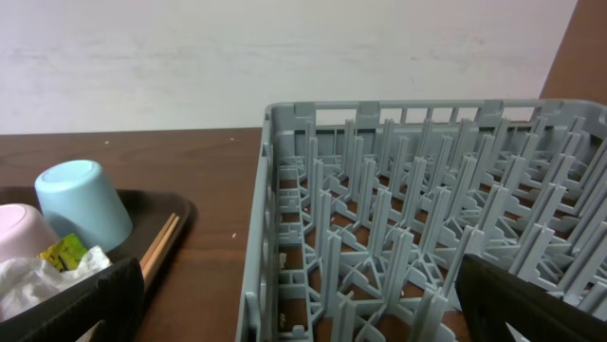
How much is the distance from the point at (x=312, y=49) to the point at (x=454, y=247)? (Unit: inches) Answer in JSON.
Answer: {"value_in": 15.6}
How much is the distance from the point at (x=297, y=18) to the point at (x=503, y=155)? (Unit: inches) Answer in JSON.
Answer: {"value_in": 15.5}
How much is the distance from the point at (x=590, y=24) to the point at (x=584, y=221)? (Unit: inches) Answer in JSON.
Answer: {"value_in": 15.7}
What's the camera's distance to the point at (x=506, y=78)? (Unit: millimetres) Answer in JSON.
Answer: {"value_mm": 578}
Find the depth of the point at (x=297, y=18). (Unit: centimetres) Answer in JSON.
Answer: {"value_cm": 51.5}
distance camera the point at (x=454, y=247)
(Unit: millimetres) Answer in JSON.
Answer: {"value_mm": 309}
